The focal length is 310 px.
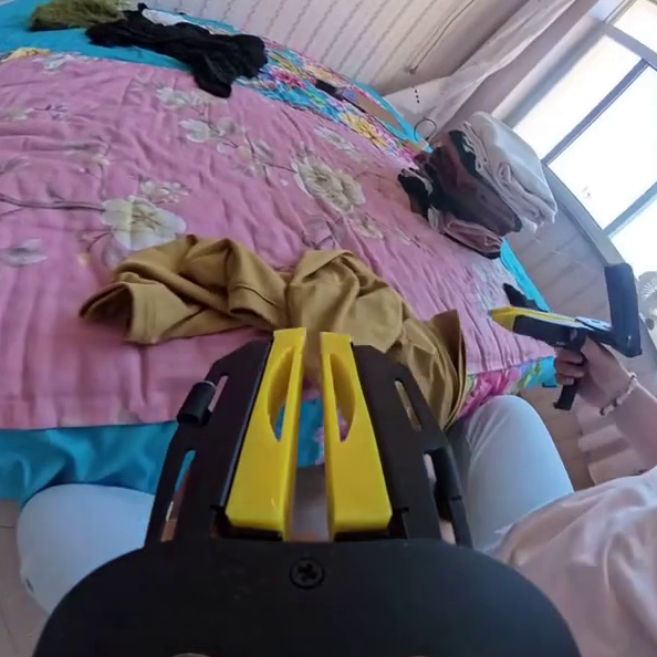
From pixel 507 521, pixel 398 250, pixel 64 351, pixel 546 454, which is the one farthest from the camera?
pixel 398 250

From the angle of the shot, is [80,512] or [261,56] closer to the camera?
[80,512]

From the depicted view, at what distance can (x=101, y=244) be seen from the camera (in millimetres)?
255

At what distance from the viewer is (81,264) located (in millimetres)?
234

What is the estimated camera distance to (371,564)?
1.84 inches

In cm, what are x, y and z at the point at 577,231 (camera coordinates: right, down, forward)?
(135.7, -52.2, 132.2)

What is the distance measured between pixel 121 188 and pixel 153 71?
0.485 meters

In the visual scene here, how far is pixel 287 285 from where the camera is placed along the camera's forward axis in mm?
319

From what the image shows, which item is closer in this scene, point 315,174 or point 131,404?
point 131,404

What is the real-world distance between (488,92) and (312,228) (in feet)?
6.926

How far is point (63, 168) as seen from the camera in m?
0.256

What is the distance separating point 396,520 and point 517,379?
74.2cm

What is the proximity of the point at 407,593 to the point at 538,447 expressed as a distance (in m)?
0.524

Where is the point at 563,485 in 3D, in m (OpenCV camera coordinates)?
(0.351, 0.231, 0.349)

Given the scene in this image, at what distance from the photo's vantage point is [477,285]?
0.713 meters

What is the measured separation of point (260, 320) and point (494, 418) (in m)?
0.480

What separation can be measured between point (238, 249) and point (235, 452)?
256mm

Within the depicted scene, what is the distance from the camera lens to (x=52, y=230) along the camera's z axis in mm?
227

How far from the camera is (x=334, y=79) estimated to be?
51.49 inches

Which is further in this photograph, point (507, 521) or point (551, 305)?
point (551, 305)

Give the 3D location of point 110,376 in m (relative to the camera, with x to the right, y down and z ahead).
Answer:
(-0.178, 0.039, 0.215)

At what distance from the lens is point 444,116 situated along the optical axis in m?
1.782

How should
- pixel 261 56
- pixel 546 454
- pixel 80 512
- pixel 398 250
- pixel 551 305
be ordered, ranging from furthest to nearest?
1. pixel 551 305
2. pixel 261 56
3. pixel 398 250
4. pixel 546 454
5. pixel 80 512
